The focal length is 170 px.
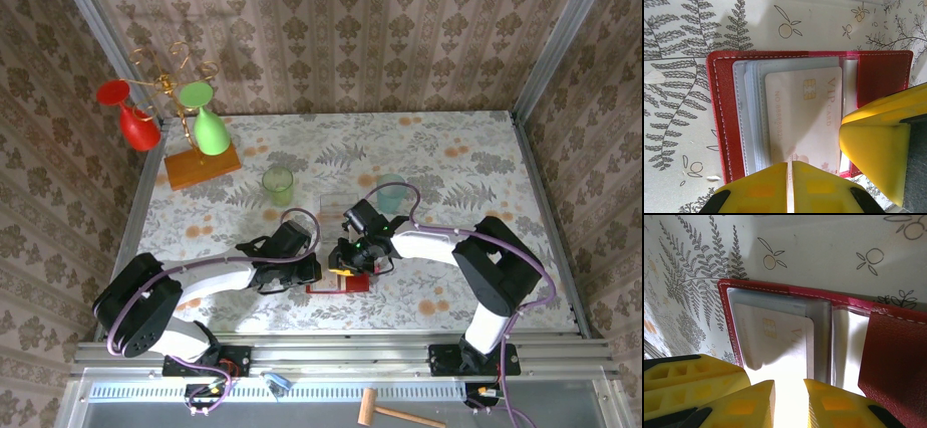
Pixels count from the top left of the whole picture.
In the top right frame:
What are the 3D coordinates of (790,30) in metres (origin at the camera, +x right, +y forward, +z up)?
(0.002, 0.099, 0.044)

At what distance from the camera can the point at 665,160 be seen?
0.265 feet

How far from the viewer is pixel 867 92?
132 mm

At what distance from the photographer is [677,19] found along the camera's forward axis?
0.072 m

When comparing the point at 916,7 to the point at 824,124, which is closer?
the point at 824,124

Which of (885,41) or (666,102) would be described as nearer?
(666,102)

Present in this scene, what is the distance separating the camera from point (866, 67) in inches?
4.97

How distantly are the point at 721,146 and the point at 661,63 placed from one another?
4.7 centimetres

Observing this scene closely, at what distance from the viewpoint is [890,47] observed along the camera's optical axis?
150 mm

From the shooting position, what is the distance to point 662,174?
0.267ft

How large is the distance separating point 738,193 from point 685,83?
5.4cm

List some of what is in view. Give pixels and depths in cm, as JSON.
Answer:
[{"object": "counter", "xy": [675, 40], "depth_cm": 7.3}, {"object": "flat red folding wallet", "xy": [720, 115], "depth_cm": 8.6}, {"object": "pale pink card", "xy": [799, 120], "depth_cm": 9.7}]

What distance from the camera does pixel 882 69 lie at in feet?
0.441

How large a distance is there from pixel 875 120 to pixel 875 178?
0.026m

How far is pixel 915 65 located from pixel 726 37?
0.628 ft

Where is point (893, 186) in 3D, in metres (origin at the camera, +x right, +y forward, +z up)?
(0.044, 0.070, -0.032)

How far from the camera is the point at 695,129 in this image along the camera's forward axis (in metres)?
0.084

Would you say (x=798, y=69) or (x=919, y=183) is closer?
(x=919, y=183)
